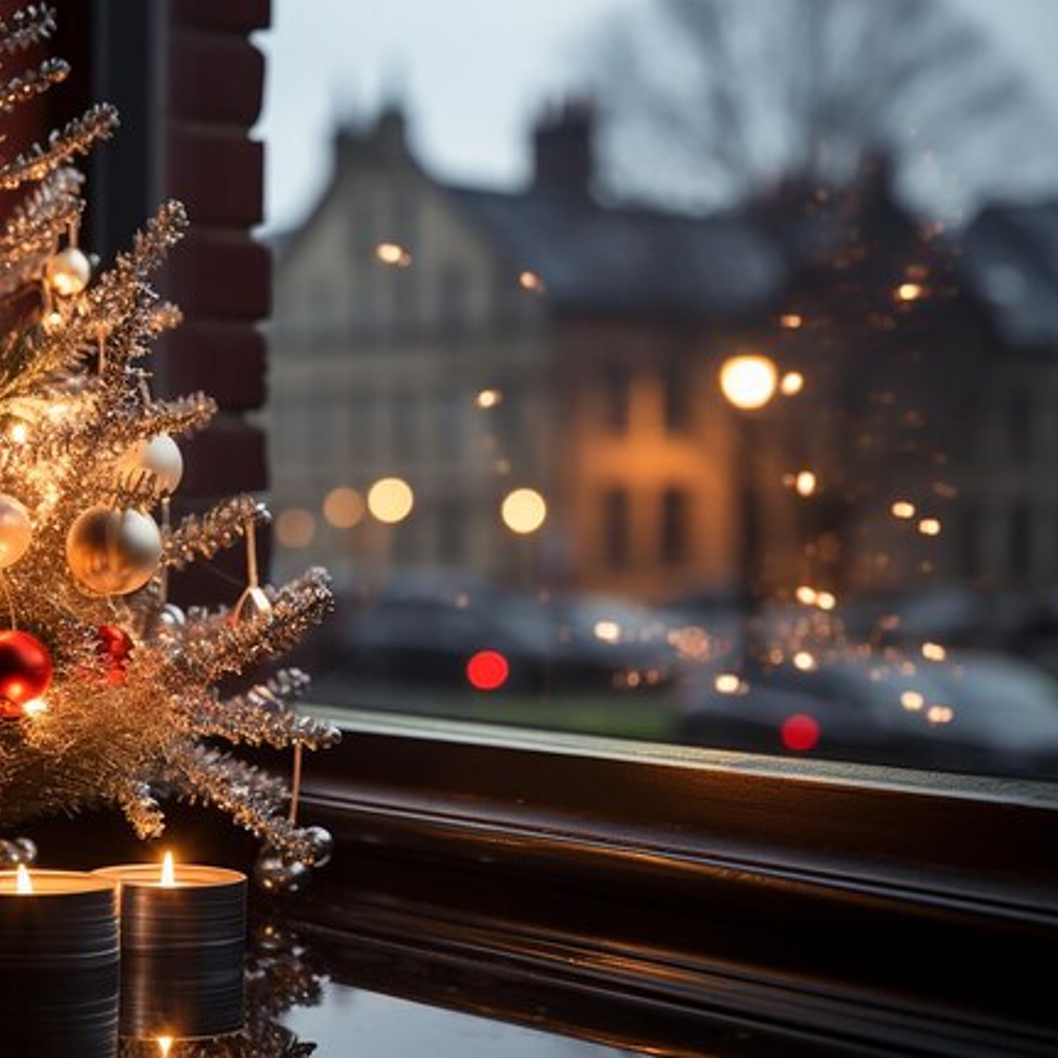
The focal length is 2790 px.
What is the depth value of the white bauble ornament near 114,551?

1.26 metres.

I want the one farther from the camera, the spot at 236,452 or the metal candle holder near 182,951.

The spot at 236,452.

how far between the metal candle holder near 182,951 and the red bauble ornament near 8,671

0.15 metres.

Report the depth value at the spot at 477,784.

1.50 metres.

